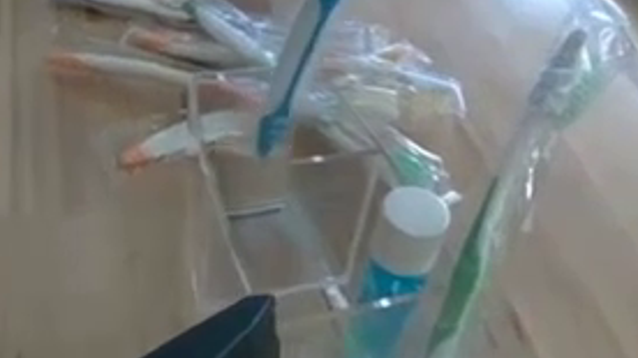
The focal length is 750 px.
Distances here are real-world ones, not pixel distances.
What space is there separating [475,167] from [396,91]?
6.9 cm

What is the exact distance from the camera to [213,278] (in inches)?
12.76

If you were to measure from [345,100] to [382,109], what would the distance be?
0.85 inches

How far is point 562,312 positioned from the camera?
0.335 meters

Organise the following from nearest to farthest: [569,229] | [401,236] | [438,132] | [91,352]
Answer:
[401,236], [91,352], [569,229], [438,132]

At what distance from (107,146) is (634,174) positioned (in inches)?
11.54

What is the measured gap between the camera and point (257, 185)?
1.213 feet

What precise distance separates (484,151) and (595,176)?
0.223 ft

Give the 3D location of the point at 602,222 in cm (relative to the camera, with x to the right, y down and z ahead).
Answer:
(15.4, 2.4, 38.8)

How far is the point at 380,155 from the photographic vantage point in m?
0.400

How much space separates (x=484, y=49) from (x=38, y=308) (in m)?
0.328

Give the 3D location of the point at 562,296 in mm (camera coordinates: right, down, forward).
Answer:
(117, 56, 343)

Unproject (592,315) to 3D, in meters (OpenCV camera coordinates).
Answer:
(0.130, 0.065, 0.338)

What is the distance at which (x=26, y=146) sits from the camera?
0.366 meters

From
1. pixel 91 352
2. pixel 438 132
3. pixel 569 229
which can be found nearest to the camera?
pixel 91 352

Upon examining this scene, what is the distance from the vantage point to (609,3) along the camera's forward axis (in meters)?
0.594

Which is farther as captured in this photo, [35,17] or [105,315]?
[35,17]

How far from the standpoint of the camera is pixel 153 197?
355 mm

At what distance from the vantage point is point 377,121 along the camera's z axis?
415 mm

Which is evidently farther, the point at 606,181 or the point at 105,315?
the point at 606,181

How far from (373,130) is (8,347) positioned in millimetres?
207

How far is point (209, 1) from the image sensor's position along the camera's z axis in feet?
1.538
